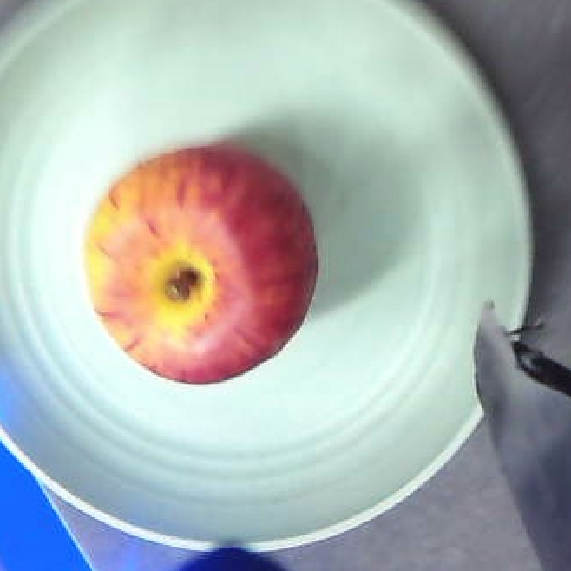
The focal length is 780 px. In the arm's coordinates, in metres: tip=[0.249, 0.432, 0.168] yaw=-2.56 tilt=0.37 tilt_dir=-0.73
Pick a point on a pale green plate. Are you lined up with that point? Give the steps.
Pale green plate: pixel (379, 131)
Going straight down, the gripper lands at: (246, 285)
Offset right in the picture ≈ 0.042 m
Offset up in the picture ≈ 0.048 m
Picture right, in the arm's axes = (cos(yaw), sin(yaw)) = (cos(-2.56), sin(-2.56)) = (-0.836, -0.549)
Picture up, in the arm's axes = (-sin(yaw), cos(yaw)) = (0.549, -0.836)
Move = offset right × picture right + offset up × picture up = 0.042 × (-0.836, -0.549) + 0.048 × (0.549, -0.836) = (-0.009, -0.063) m
New position = tip + move = (0.249, 0.432) + (-0.009, -0.063) = (0.240, 0.369) m
Distance to move = √((-0.009)² + (-0.063)²) = 0.064 m
Lined up (within 0.02 m)? 0.064 ≥ 0.02, so no
